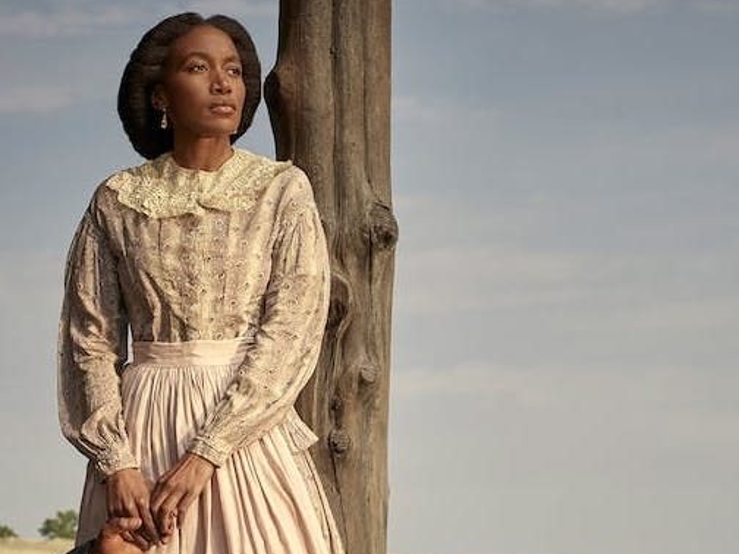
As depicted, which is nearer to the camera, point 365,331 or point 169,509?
point 169,509

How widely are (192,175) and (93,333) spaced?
402 mm

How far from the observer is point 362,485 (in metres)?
5.29

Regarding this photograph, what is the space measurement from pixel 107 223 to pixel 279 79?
856 mm

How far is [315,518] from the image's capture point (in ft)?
15.1

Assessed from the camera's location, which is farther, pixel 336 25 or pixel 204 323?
pixel 336 25

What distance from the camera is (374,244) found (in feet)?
17.3

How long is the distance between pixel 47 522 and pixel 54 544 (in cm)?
310

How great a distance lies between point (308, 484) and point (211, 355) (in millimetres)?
345

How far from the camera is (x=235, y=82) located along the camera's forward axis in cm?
472

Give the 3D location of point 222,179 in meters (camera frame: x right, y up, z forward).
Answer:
(-0.32, 0.21, 4.70)

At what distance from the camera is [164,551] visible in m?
4.53

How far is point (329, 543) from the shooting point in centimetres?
465

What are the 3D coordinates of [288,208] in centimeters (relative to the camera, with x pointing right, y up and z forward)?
(-17, 15, 468)

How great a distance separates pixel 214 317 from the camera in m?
4.61

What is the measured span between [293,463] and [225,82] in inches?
32.6

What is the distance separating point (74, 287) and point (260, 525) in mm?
674

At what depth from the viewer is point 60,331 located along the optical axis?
4746mm

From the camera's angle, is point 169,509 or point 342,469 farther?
point 342,469

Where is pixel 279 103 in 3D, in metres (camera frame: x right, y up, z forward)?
(-0.22, 0.43, 5.40)

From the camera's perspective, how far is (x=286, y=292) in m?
4.61
